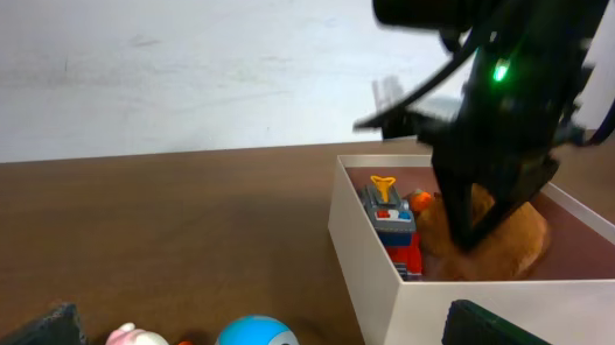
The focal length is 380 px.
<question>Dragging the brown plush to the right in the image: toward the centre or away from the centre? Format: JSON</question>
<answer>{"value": "away from the centre"}</answer>
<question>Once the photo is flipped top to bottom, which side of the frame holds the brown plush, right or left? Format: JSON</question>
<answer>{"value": "right"}</answer>
